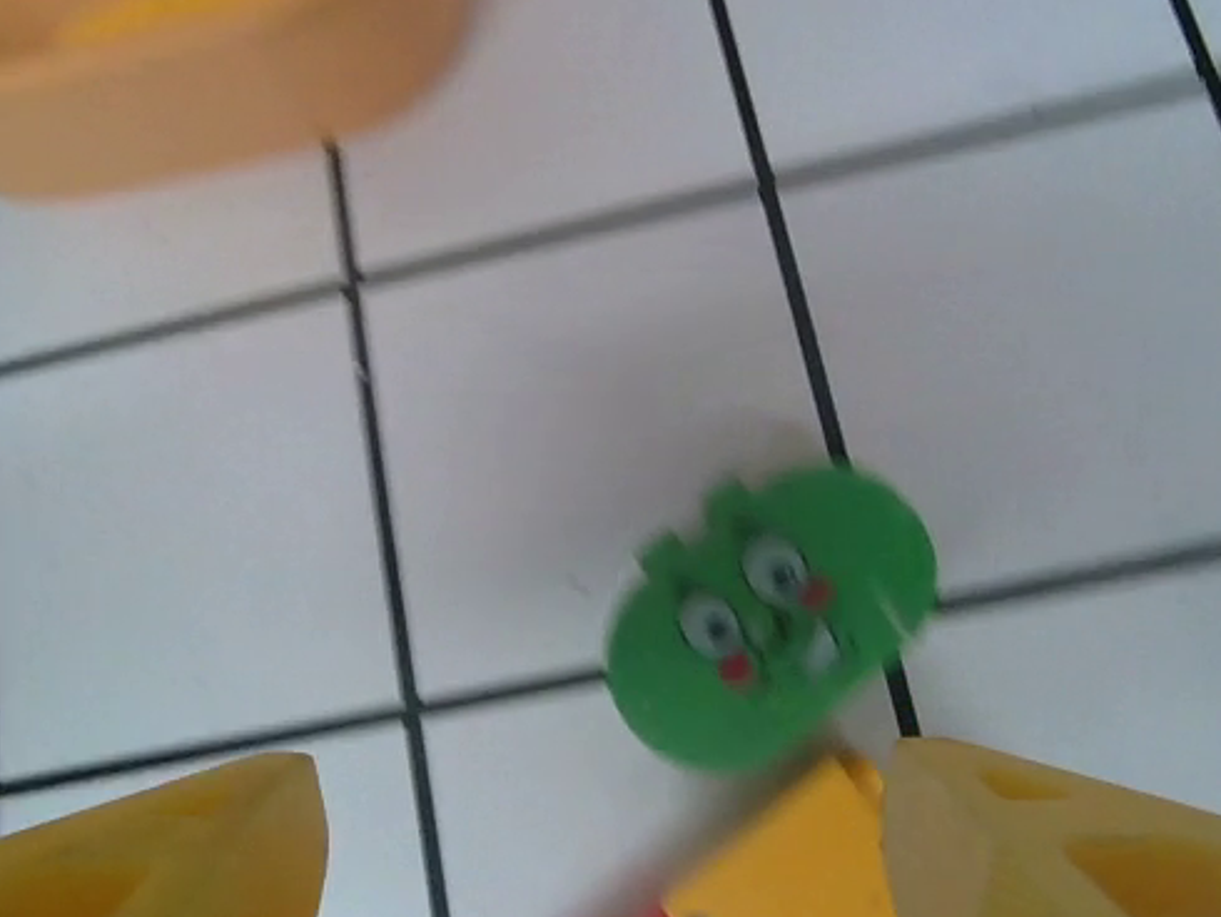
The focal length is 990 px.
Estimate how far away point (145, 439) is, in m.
0.233
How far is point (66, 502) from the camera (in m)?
0.232
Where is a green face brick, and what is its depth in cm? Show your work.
Position in the image: (758, 619)
Endpoints: (634, 727), (894, 494)
Size in the image = √((894 - 634)² + (727 - 494)²) = 349 px
Physical size ≈ 6.1 cm
Distance = focal length · physical size / size in the image = 990 · 6.1 / 349 = 17.3 cm
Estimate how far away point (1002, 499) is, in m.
0.201
